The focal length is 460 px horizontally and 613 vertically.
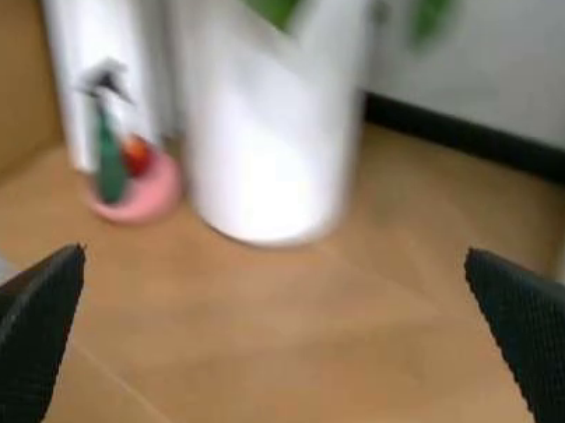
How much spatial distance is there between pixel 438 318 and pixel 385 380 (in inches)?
5.74

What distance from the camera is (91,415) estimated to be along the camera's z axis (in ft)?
2.034

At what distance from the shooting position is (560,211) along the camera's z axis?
976mm

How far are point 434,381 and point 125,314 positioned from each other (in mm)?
503

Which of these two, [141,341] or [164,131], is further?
[164,131]

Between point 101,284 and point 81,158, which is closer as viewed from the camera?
point 101,284

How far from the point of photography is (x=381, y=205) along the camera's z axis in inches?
38.54

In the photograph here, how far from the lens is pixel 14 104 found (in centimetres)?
98.2

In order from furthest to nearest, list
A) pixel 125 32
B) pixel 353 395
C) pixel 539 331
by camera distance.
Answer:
pixel 125 32, pixel 353 395, pixel 539 331

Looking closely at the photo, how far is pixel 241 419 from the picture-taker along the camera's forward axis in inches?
24.96

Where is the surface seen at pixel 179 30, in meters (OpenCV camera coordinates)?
(-0.180, -0.237, 0.789)

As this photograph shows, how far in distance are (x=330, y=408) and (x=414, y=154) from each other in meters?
0.605

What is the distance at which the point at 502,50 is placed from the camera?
1.015 m

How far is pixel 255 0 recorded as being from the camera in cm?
59.1

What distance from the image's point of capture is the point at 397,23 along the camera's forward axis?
1.107 m

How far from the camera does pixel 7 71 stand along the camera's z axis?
0.953 meters

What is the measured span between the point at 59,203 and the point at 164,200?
0.239 meters

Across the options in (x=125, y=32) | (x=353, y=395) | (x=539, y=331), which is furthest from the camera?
(x=125, y=32)

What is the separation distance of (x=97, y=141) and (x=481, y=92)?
0.833 metres

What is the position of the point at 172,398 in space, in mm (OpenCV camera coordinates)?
(-164, 210, 650)

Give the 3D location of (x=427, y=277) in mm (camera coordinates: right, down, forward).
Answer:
(256, 90, 839)

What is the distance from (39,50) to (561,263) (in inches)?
44.61

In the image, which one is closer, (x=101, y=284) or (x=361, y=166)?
(x=101, y=284)
